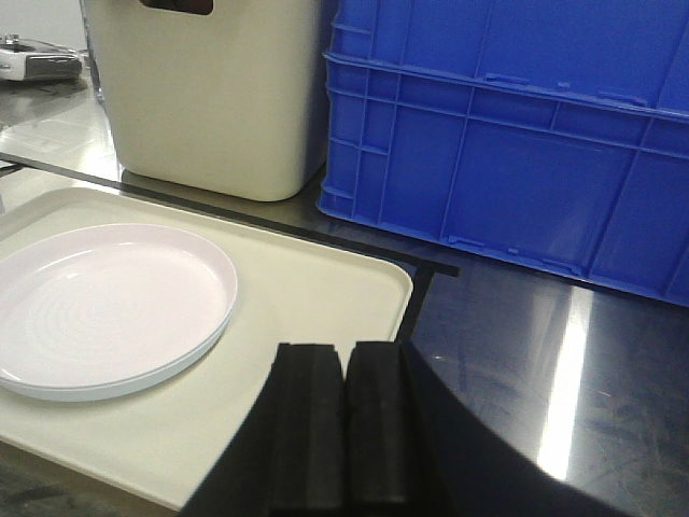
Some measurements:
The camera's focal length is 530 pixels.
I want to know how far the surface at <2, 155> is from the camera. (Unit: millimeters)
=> 642
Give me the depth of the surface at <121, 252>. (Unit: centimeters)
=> 45.9
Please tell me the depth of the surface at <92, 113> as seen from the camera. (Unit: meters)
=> 0.791
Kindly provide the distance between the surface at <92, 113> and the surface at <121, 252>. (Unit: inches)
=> 16.8
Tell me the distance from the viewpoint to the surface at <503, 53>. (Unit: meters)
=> 0.427
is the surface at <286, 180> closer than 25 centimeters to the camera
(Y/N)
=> N
